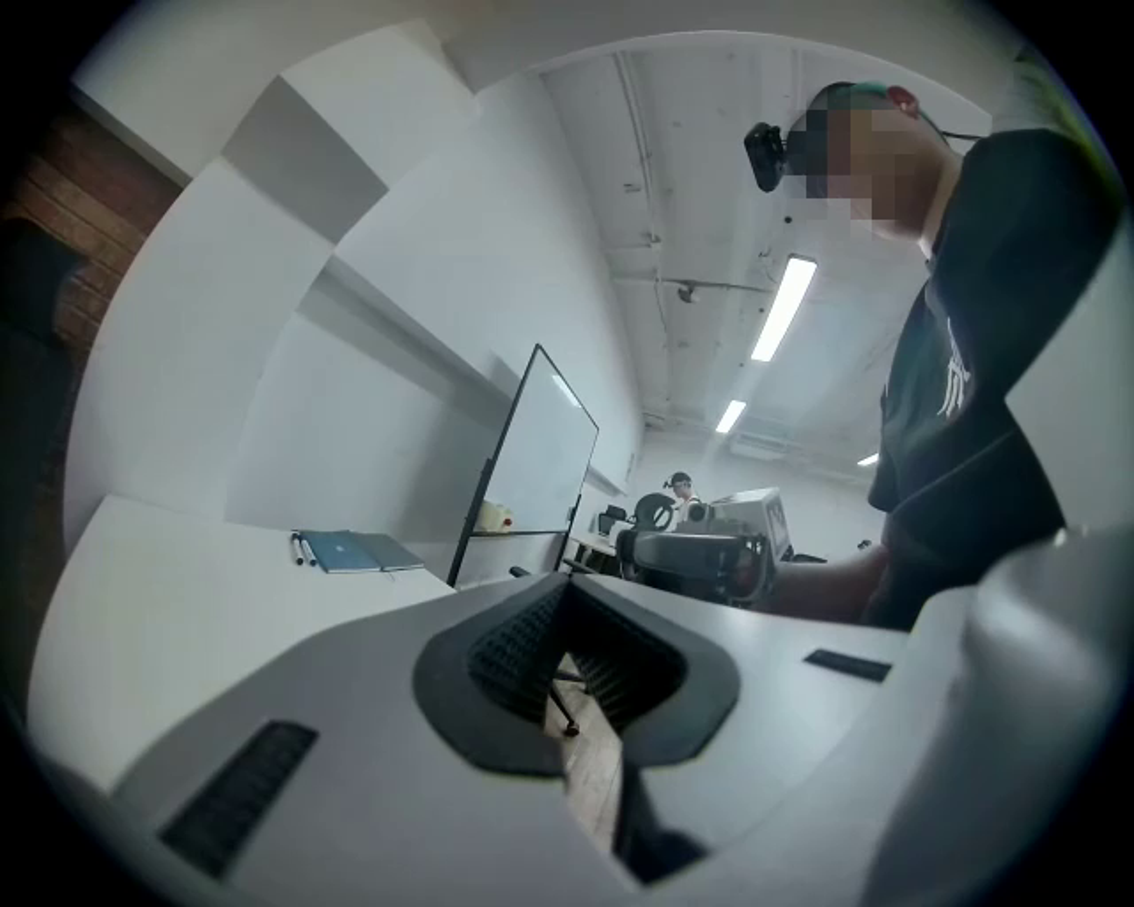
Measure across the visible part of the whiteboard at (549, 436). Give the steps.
True span ~ 85.2 cm
Edges: (519, 530), (566, 384)
Span in pixels = sqrt((566 - 519)**2 + (530 - 384)**2) = 153 px
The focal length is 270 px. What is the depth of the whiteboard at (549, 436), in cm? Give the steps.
Depth = focal length * true span / span in pixels = 270 * 85.2 / 153 = 150.4 cm
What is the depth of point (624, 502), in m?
4.74
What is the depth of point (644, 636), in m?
0.07
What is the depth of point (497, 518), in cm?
102.4
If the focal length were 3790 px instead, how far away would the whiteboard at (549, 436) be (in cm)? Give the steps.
Depth = focal length * true span / span in pixels = 3790 * 85.2 / 153 = 2110.5 cm
